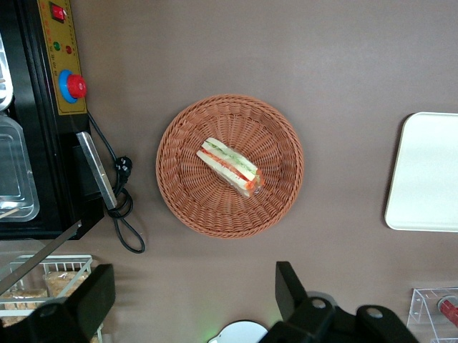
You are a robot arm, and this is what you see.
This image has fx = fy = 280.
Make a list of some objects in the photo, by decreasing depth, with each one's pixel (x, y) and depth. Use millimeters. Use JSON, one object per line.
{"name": "clear acrylic box", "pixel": [426, 321], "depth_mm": 706}
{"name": "white wire basket", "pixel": [79, 265], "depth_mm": 669}
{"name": "packaged bread", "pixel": [56, 281], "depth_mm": 653}
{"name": "white rectangular tray", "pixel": [424, 194], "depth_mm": 617}
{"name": "round wicker basket", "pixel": [209, 206], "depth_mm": 614}
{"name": "wrapped sandwich", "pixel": [233, 167], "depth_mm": 504}
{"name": "clear plastic container", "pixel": [18, 192], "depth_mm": 501}
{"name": "black oven", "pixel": [48, 186], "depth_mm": 468}

